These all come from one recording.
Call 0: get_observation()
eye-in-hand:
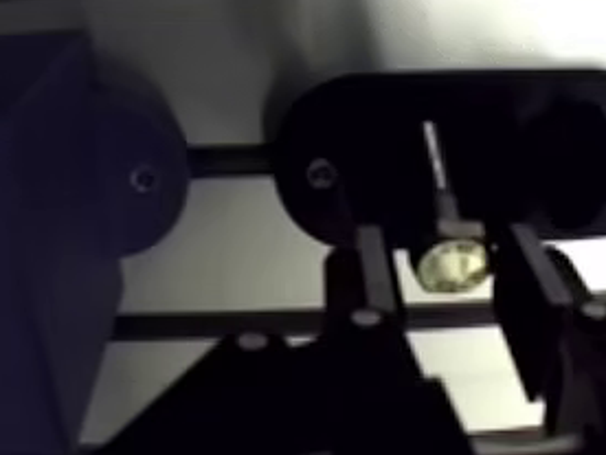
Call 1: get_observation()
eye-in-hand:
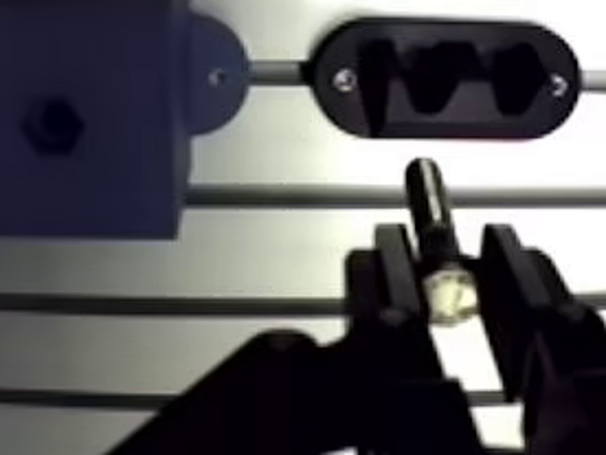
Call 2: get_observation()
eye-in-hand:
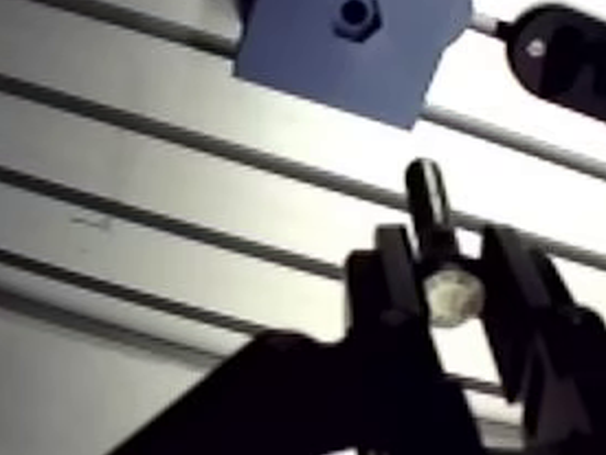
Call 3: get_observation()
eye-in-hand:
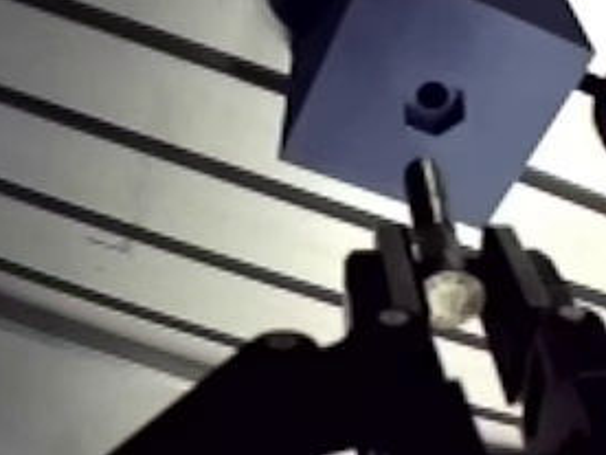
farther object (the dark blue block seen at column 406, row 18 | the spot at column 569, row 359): The dark blue block seen at column 406, row 18
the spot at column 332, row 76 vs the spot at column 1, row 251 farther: The spot at column 1, row 251
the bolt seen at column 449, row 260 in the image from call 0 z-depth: 174 mm
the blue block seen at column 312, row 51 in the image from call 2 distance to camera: 312 mm
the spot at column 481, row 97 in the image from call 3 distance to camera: 249 mm
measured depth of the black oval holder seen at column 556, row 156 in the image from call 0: 192 mm
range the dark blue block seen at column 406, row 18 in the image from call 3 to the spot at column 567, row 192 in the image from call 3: 160 mm
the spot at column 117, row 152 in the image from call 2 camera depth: 409 mm
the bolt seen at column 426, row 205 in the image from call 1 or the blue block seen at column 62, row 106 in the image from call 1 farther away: The blue block
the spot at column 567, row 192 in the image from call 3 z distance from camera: 362 mm
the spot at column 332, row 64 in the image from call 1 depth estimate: 302 mm
